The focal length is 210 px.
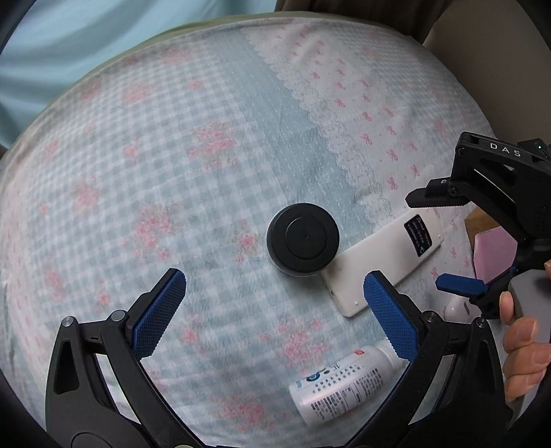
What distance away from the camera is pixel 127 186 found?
179 mm

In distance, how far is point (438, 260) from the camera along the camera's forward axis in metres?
0.197

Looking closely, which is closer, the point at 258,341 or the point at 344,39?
the point at 258,341

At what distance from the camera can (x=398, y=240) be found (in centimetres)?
18.1

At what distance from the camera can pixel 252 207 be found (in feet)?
0.620

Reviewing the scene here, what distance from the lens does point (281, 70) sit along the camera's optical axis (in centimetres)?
24.9

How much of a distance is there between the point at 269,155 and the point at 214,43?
0.240 meters

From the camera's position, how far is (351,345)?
162 mm

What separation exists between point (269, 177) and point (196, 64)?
213mm

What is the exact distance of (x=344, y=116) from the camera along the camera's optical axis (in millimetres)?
234

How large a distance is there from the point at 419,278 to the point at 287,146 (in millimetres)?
206

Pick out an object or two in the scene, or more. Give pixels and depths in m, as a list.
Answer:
- white pill bottle (344, 383): 0.117 m
- white remote (382, 260): 0.175 m
- black lid (302, 238): 0.143 m
- blanket (155, 172): 0.187 m

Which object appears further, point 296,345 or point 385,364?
point 296,345

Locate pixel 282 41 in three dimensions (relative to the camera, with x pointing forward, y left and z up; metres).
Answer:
(0.271, -0.010, 0.281)

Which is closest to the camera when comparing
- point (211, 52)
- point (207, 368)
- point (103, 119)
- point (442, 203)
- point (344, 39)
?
point (442, 203)

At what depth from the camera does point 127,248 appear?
16.2 cm

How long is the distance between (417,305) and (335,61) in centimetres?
36.2

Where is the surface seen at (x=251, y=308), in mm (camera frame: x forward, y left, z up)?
(164, 21, -82)
